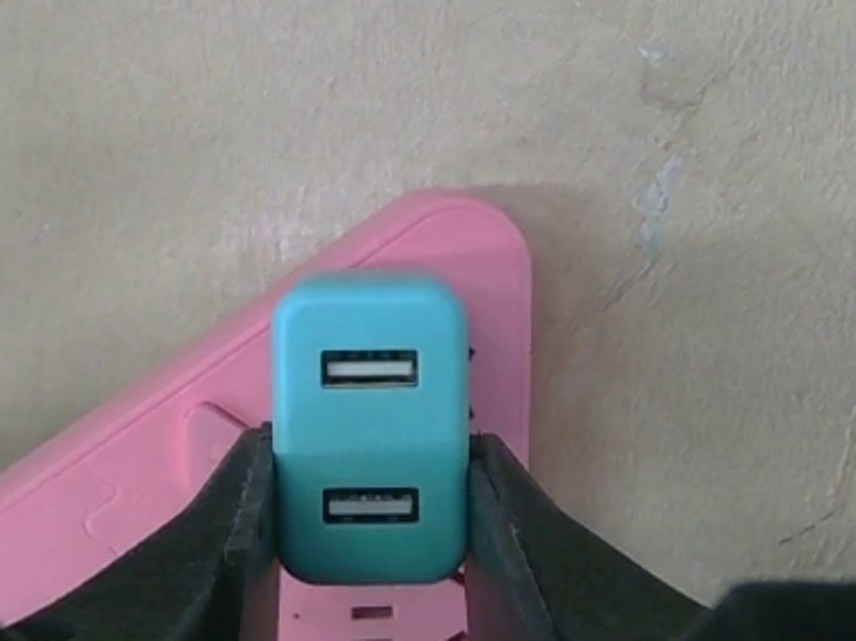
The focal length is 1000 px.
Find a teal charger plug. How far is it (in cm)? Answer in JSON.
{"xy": [369, 330], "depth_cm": 12.7}
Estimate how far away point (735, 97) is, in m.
0.19
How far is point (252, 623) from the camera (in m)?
0.09
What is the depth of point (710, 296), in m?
0.19
